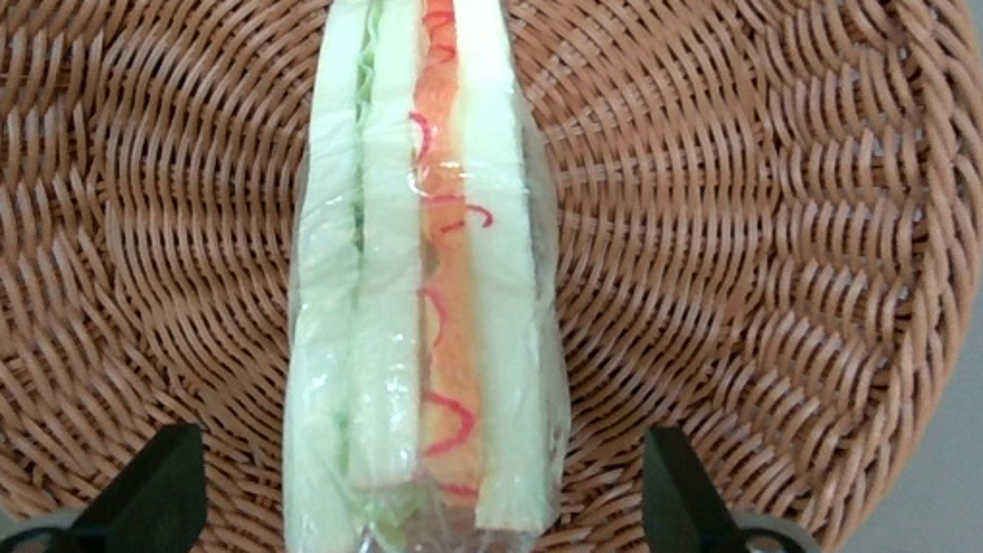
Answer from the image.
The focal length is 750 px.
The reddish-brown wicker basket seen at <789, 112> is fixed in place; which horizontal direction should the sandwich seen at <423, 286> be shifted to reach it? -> Right
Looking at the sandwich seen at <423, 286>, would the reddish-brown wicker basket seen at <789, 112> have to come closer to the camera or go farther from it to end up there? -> Closer
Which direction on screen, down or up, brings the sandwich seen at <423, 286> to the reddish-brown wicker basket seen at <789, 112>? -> Up
